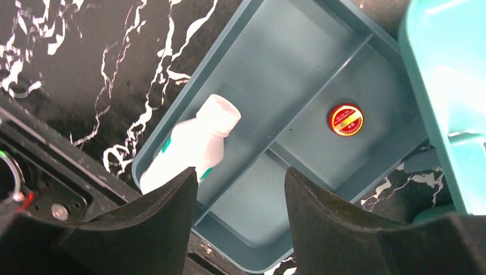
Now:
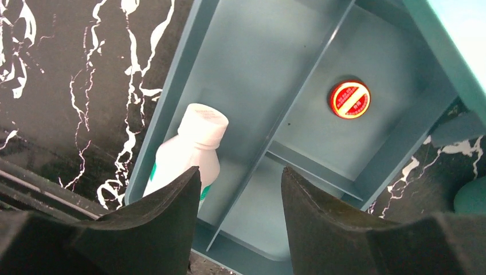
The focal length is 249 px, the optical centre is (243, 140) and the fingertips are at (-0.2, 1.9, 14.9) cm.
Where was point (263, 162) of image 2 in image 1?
[261, 158]
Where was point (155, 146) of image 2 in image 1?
[171, 124]
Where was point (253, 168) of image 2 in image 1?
[252, 160]
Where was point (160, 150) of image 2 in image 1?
[176, 128]
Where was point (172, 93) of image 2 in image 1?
[198, 81]
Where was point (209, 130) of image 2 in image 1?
[226, 119]
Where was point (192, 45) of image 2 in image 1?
[225, 44]
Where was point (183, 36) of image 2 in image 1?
[220, 37]
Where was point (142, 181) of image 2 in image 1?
[151, 152]
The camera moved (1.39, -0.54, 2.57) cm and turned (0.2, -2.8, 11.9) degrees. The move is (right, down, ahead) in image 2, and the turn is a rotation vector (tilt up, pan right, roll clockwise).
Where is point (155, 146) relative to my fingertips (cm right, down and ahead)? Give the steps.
In image 1: (171, 124)
Lens distortion: small
With the camera's turn undone = (171, 124) rotated by (-0.2, 2.8, -11.9) degrees = (182, 139)
Disparity in x = 182 - 155 = 27 px
Pixels from centre = 182 - 243 = -61 px
Depth = (focal length · move right - pixels from centre · move ahead) / disparity = (249 · 1.39 - (-61) · 2.57) / 27 = (346.11 - (-156.77)) / 27 = 502.88 / 27 = 18.6 cm
Right of the camera = (x - centre x) · depth / focal length = (155 - 243) · 18.6 / 249 = -6.6 cm
Down from the camera = (y - centre y) · depth / focal length = (146 - 140) · 18.6 / 249 = 0.4 cm
Offset = (right, down, depth) - fingertips = (-6.6, 0.4, 18.6) - (-0.2, 1.9, 14.9) = (-6.4, -1.5, 3.7) cm
Is that point where the fingertips would close? no
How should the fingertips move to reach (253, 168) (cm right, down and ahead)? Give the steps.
In image 1: (252, 160)
Lens distortion: small, but the parallax is too slight for a reliable depth
Depth ≈ 18.6 cm
Right of the camera = (x - centre x) · depth / focal length = (253 - 243) · 18.6 / 249 = 0.7 cm
Down from the camera = (y - centre y) · depth / focal length = (168 - 140) · 18.6 / 249 = 2.1 cm
Offset = (right, down, depth) - fingertips = (0.7, 2.1, 18.6) - (-0.2, 1.9, 14.9) = (0.9, 0.2, 3.7) cm
Is that point where the fingertips would close? no
